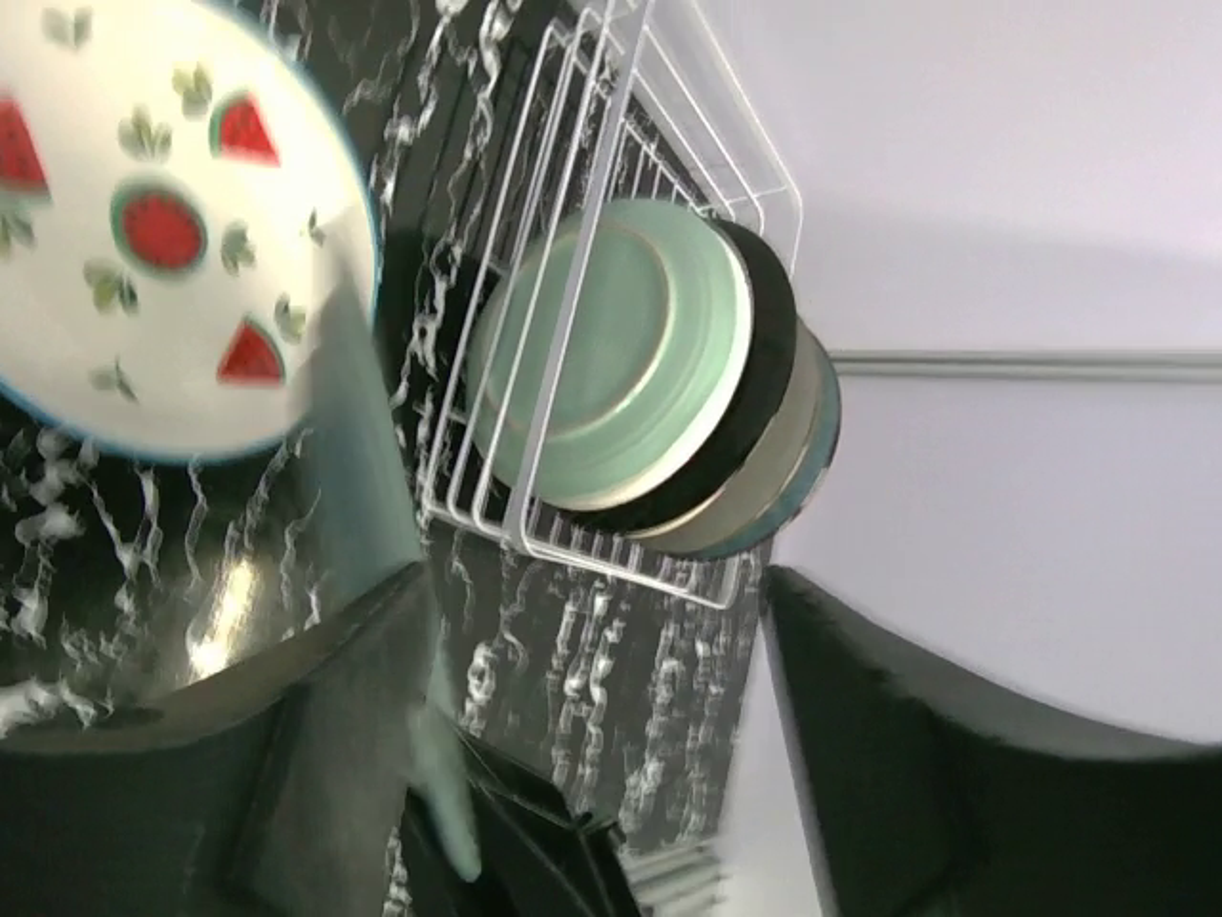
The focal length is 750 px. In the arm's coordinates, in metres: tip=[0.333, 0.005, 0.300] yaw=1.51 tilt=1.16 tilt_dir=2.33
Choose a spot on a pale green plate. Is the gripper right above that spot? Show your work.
Pale green plate: at (659, 339)
Going straight down, the gripper lands at: (7, 455)
Gap right in the picture ≈ 0.240 m
Gap up in the picture ≈ 0.055 m
Picture right, in the arm's axes = (cos(yaw), sin(yaw)) = (cos(1.51), sin(1.51)) = (0.061, 0.998)
Picture up, in the arm's axes = (-sin(yaw), cos(yaw)) = (-0.998, 0.061)
Move = gap right × picture right + gap up × picture up = 0.240 × (0.061, 0.998) + 0.055 × (-0.998, 0.061) = (-0.040, 0.243) m
New position = tip + move = (0.333, 0.005) + (-0.040, 0.243) = (0.293, 0.248) m
Length of the move = √((-0.040)² + 0.243²) = 0.246 m
Lined up (within 0.02 m)? 0.246 ≥ 0.02, so no
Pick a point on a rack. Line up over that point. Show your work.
Rack: at (617, 123)
Going straight down, the gripper lands at: (7, 455)
Gap right in the picture ≈ 0.279 m
Gap up in the picture ≈ 0.187 m
Picture right, in the arm's axes = (cos(yaw), sin(yaw)) = (cos(1.51), sin(1.51)) = (0.061, 0.998)
Picture up, in the arm's axes = (-sin(yaw), cos(yaw)) = (-0.998, 0.061)
Move = gap right × picture right + gap up × picture up = 0.279 × (0.061, 0.998) + 0.187 × (-0.998, 0.061) = (-0.170, 0.290) m
New position = tip + move = (0.333, 0.005) + (-0.170, 0.290) = (0.163, 0.295) m
Length of the move = √((-0.170)² + 0.290²) = 0.336 m
Lined up to begin with (within 0.02 m)? 0.336 ≥ 0.02, so no
